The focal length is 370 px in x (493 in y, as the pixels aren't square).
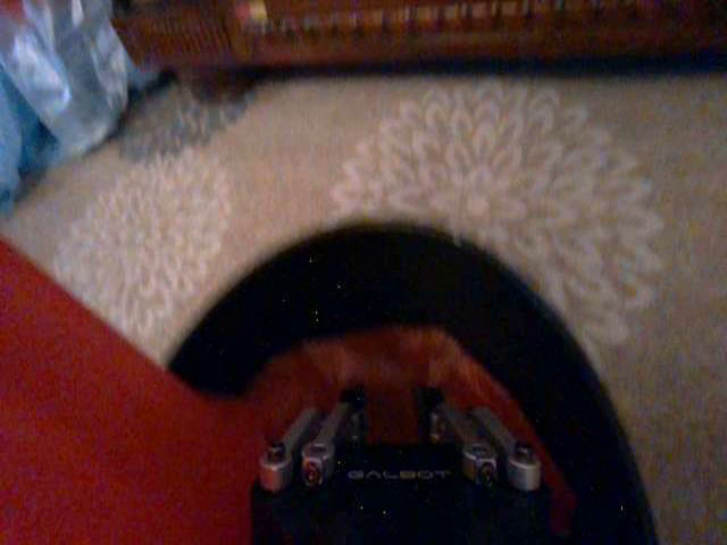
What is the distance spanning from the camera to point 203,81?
74.4 cm

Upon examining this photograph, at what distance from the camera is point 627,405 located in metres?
0.380

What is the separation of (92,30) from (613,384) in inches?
38.03

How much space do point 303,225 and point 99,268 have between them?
0.357m

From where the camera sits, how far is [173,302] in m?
0.553

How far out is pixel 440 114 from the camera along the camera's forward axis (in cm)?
63.1

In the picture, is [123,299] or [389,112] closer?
[123,299]

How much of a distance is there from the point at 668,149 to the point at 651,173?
4.3 centimetres

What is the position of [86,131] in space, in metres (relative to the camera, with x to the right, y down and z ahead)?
(-0.570, -0.226, 0.743)

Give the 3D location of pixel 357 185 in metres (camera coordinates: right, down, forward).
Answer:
(-0.017, -0.112, 0.591)

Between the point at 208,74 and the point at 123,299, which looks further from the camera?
the point at 208,74

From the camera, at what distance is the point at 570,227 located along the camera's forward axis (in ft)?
1.595

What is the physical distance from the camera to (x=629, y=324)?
417 mm

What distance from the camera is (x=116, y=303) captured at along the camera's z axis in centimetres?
57.3

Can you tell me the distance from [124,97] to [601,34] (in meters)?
0.853

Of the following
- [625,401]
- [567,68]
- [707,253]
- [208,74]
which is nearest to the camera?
[625,401]

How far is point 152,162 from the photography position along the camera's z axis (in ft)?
2.363

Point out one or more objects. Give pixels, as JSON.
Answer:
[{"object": "black bin", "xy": [545, 342]}]
